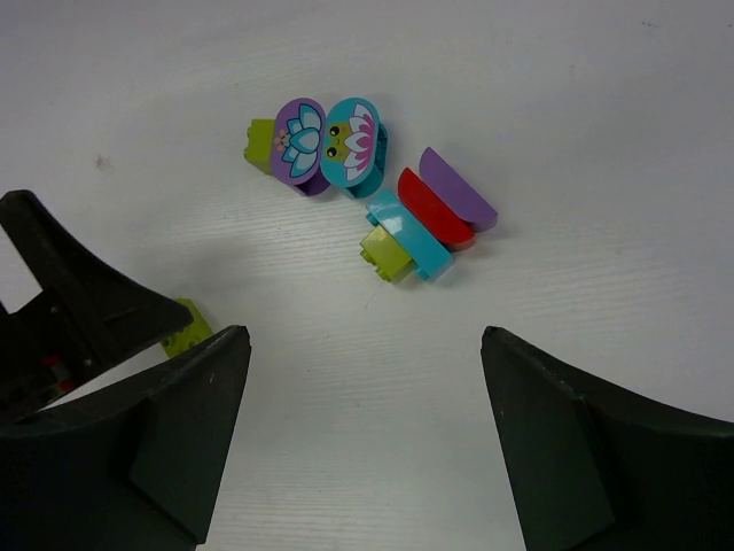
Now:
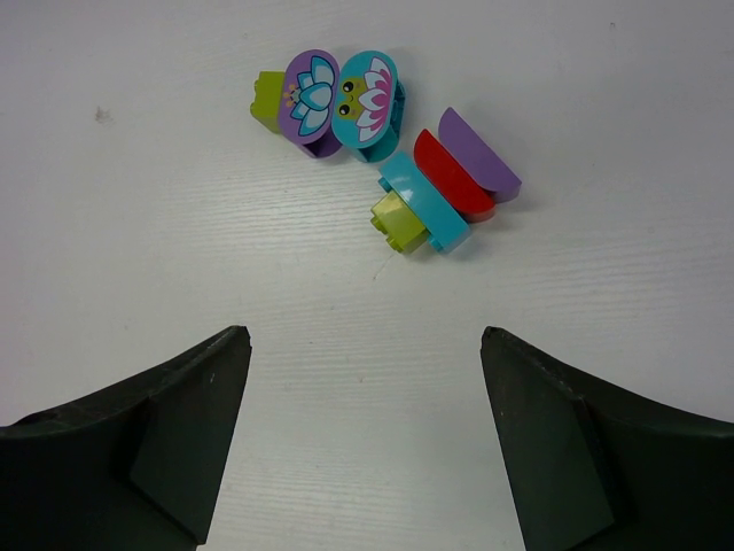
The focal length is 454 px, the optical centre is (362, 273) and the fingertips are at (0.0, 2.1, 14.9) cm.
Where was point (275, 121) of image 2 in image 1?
[268, 164]
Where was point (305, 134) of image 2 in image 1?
[296, 176]
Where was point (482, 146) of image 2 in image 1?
[460, 181]
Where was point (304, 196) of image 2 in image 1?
[297, 232]
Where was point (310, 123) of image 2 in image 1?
[300, 165]
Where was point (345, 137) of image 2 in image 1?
[333, 177]
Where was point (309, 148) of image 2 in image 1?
[300, 188]
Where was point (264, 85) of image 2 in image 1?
[256, 131]
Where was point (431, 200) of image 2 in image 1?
[415, 232]
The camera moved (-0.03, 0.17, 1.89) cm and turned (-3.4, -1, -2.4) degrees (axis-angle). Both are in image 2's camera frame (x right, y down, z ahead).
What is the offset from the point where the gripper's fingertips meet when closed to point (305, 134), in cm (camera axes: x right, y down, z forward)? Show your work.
In image 1: (296, 176)
Lens distortion: small
With the camera's turn undone = (296, 176) rotated by (3.4, 1, 2.4) degrees = (308, 145)
Parallax in y = 145 - 134 = 11 px
Pixels from centre = 145 - 273 = -128 px
Depth = (focal length * move down - pixels from centre * move ahead) / parallax = (454 * 0.17 - (-128) * 1.89) / 11 = (77.18 - (-241.92)) / 11 = 319.1 / 11 = 29.0 cm
Right of the camera = (x - centre x) * depth / focal length = (305 - 362) * 29.0 / 454 = -3.6 cm
Down from the camera = (y - centre y) * depth / focal length = (134 - 273) * 29.0 / 454 = -8.9 cm
From the fingertips = (right, down, depth) - fingertips = (-3.6, -8.9, 29.0) - (0.0, 2.1, 14.9) = (-3.6, -11.0, 14.1) cm
Would the fingertips close on that exact spot? no
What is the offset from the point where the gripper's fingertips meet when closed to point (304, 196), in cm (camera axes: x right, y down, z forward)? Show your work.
In image 1: (297, 232)
Lens distortion: small
With the camera's turn undone = (297, 232) rotated by (3.4, 1, 2.4) degrees = (307, 202)
Parallax in y = 202 - 196 = 6 px, too small to triangulate
Depth ≈ 31.9 cm
Right of the camera = (x - centre x) * depth / focal length = (304 - 362) * 31.9 / 454 = -4.1 cm
Down from the camera = (y - centre y) * depth / focal length = (196 - 273) * 31.9 / 454 = -5.4 cm
From the fingertips = (right, down, depth) - fingertips = (-4.1, -5.4, 31.9) - (0.0, 2.1, 14.9) = (-4.1, -7.5, 17.0) cm
Would the fingertips close on that exact spot? no
